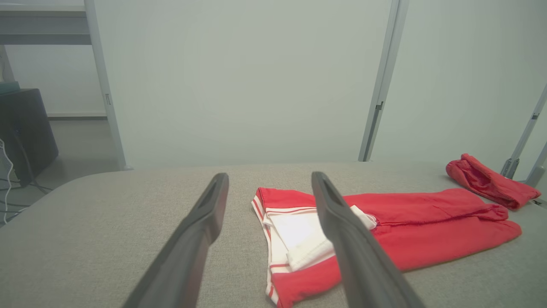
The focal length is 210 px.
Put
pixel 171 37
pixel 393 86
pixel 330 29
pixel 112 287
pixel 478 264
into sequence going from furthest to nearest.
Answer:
1. pixel 393 86
2. pixel 330 29
3. pixel 171 37
4. pixel 478 264
5. pixel 112 287

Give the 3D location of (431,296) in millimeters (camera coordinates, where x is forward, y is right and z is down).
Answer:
(231, 181, 153)

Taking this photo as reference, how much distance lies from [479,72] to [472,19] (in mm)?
230

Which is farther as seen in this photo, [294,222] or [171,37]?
[171,37]

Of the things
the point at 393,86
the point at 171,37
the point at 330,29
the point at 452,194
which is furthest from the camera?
the point at 393,86

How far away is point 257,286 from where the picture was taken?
0.229 m

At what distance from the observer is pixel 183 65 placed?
677mm

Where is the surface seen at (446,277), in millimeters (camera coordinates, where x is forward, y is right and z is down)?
(252, 215, 143)

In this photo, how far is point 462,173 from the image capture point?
18.60 inches

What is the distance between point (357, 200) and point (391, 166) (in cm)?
28.0

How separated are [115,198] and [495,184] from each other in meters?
0.740

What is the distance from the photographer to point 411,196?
0.372 meters

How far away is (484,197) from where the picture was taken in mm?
433

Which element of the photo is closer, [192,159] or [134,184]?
[134,184]

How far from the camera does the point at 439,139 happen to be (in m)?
0.989

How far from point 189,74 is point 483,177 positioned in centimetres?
85.3

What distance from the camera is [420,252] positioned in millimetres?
272

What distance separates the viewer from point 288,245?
26.6 cm

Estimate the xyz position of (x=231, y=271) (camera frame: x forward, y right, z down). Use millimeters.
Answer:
(242, -49, 126)

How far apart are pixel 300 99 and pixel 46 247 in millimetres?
756

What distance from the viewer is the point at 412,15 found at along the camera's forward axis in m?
0.739

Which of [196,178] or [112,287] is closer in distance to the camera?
[112,287]

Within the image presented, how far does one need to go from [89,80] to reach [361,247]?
10.493 feet
